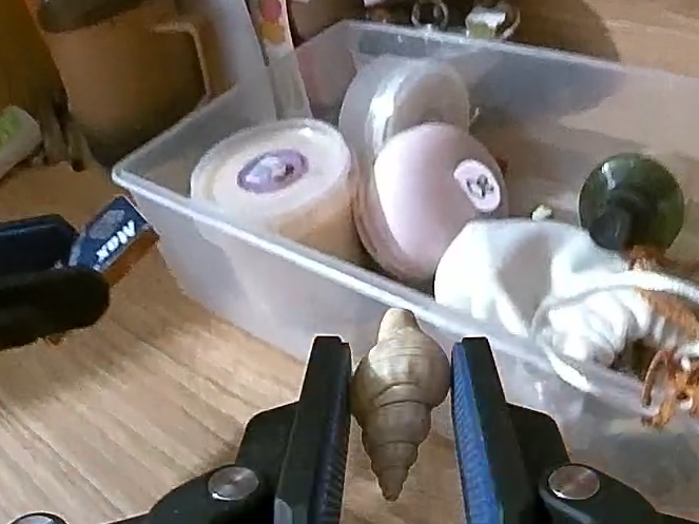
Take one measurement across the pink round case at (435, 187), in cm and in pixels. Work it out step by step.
True size ≈ 6.1 cm
Endpoints: (365, 247), (483, 148)
Size in pixels = √((483 − 365)² + (247 − 148)²) = 154 px
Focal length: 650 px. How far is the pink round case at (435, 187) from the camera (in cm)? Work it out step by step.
Distance = focal length × true size ÷ size in pixels = 650 × 6.1 ÷ 154 = 25.7 cm
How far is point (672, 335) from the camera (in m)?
0.179
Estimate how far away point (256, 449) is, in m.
0.089
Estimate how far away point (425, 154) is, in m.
0.252
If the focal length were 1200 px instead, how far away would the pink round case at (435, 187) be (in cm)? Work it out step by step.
Distance = focal length × true size ÷ size in pixels = 1200 × 6.1 ÷ 154 = 47.5 cm
